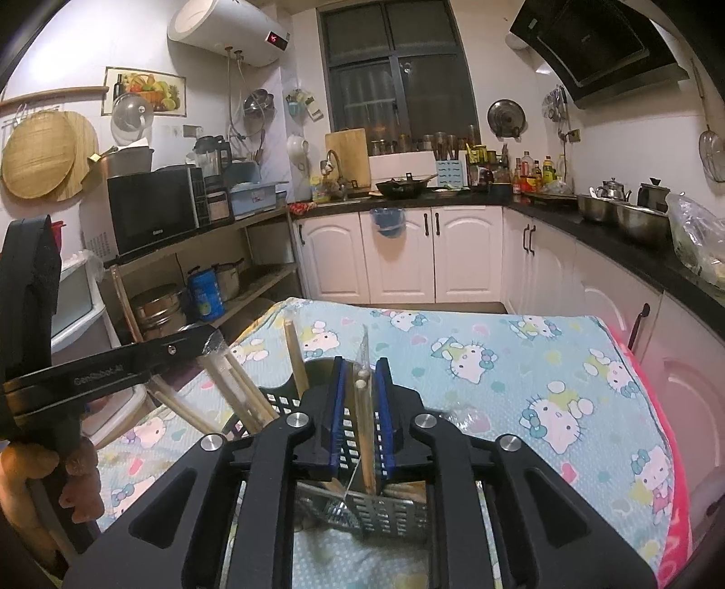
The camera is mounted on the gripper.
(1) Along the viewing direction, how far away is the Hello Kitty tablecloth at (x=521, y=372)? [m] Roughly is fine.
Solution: Estimated at 0.37 m.
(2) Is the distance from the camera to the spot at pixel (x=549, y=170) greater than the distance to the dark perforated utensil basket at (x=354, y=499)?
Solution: yep
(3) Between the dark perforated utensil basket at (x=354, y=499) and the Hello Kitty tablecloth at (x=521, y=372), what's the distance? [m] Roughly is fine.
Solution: ~0.33 m
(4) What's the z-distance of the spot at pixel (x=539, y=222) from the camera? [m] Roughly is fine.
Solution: It's roughly 0.87 m from the lens.
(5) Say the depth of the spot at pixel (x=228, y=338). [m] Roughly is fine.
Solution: I'd estimate 1.25 m.
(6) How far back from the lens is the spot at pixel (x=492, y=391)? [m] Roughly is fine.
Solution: Roughly 0.34 m from the viewpoint.
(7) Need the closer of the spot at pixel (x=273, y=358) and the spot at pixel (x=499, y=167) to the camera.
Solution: That's the spot at pixel (x=273, y=358).
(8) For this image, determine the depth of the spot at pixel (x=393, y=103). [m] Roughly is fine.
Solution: 1.81 m, roughly.
